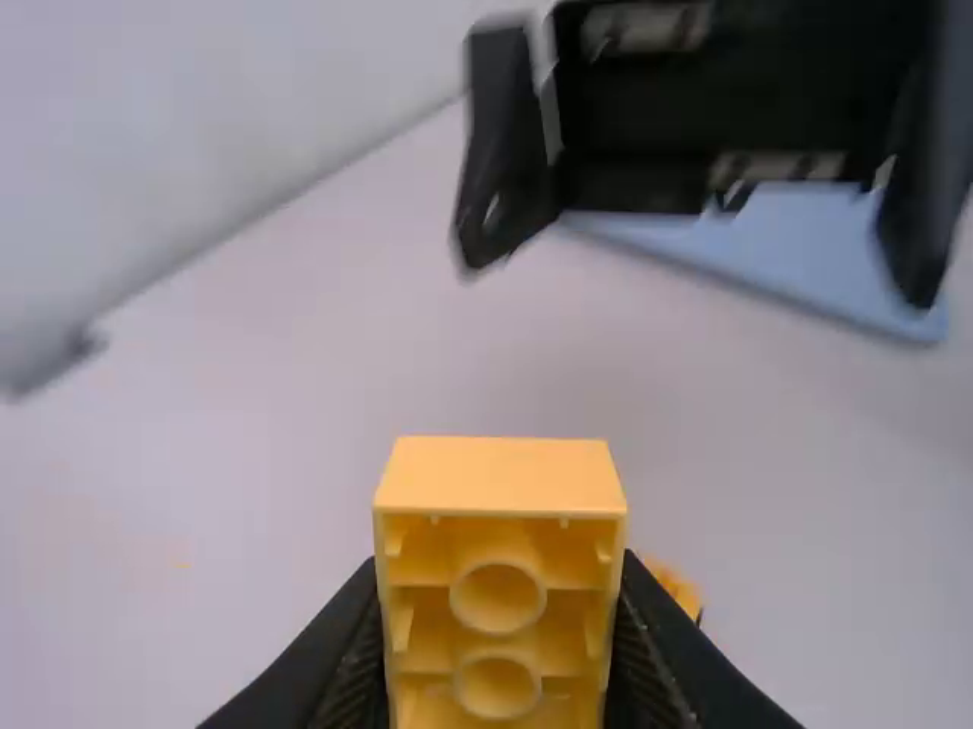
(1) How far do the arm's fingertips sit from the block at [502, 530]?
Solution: approx 2 cm
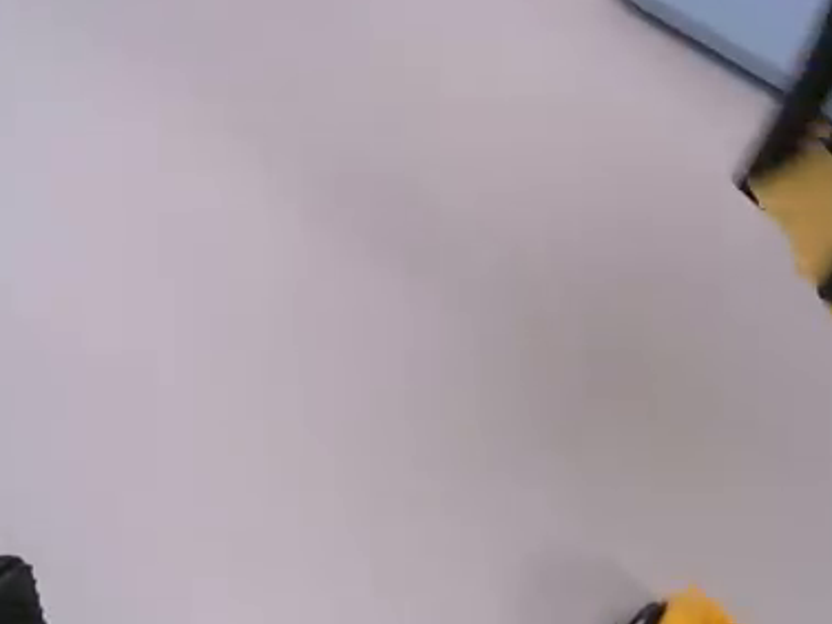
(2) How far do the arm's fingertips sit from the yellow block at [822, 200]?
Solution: approx 14 cm
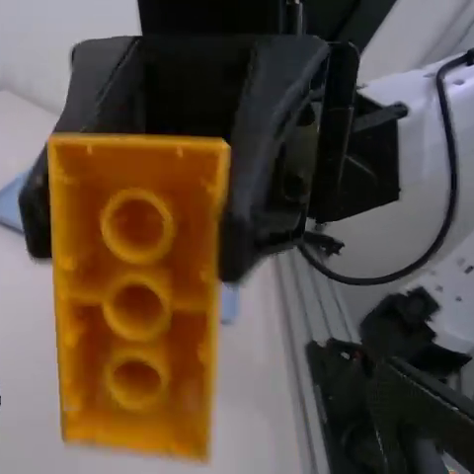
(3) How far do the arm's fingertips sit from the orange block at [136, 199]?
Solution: approx 5 cm
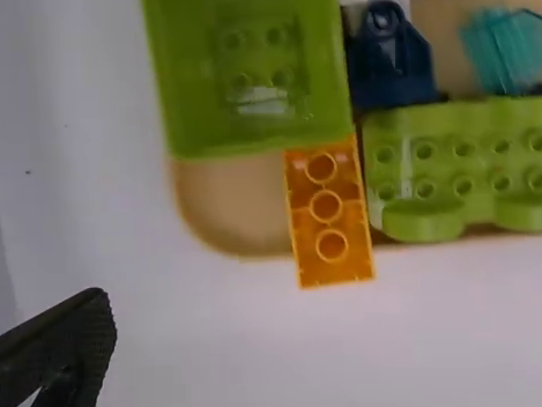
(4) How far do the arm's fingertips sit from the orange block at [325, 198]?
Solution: approx 9 cm
